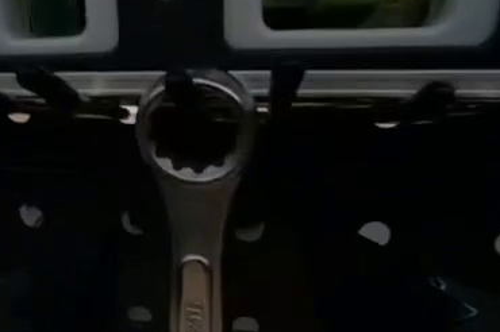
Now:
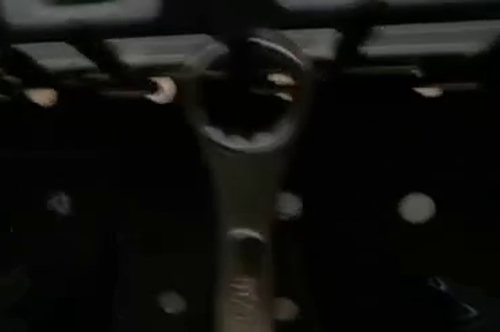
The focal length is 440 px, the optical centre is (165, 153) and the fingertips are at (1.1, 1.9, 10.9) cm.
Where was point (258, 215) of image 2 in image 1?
[207, 241]
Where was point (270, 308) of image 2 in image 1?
[222, 327]
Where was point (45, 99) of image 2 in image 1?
[19, 117]
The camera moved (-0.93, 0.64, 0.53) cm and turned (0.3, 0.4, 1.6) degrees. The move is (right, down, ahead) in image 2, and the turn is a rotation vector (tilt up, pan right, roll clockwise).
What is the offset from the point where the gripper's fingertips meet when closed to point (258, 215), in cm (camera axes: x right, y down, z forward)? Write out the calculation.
Same point in image 1: (207, 241)
Lens distortion: small
With the camera's turn undone = (207, 241) rotated by (-0.3, -0.4, -1.6) degrees = (206, 242)
Disparity in x = 206 − 258 = -52 px
Pixels from centre = 206 − 165 = 41 px
Depth = (focal length × move right − pixels from centre × move ahead) ÷ disparity = (440 × (-0.93) − 41 × 0.53) ÷ (-52) = (-409.2 − 21.73) ÷ (-52) = -430.93 ÷ (-52) = 8.3 cm
Right of the camera = (x − centre x) × depth ÷ focal length = (258 − 165) × 8.3 ÷ 440 = 1.8 cm
Down from the camera = (y − centre y) × depth ÷ focal length = (215 − 153) × 8.3 ÷ 440 = 1.2 cm
From the fingertips = (right, down, depth) − fingertips = (1.8, 1.2, 8.3) − (1.1, 1.9, 10.9) = (0.7, -0.7, -2.6) cm
Is that point where the fingertips would close? maybe
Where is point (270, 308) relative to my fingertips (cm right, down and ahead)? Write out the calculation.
Same point in image 1: (222, 327)
Lens distortion: small
With the camera's turn undone = (222, 327) rotated by (-0.3, -0.4, -1.6) degrees = (224, 328)
Disparity in x = 224 − 270 = -46 px
Pixels from centre = 224 − 165 = 59 px
Depth = (focal length × move right − pixels from centre × move ahead) ÷ disparity = (440 × (-0.93) − 59 × 0.53) ÷ (-46) = (-409.2 − 31.27) ÷ (-46) = -440.47 ÷ (-46) = 9.6 cm
Right of the camera = (x − centre x) × depth ÷ focal length = (270 − 165) × 9.6 ÷ 440 = 2.3 cm
Down from the camera = (y − centre y) × depth ÷ focal length = (308 − 153) × 9.6 ÷ 440 = 3.4 cm
From the fingertips = (right, down, depth) − fingertips = (2.3, 3.4, 9.6) − (1.1, 1.9, 10.9) = (1.2, 1.5, -1.3) cm
Is that point where the fingertips would close? yes
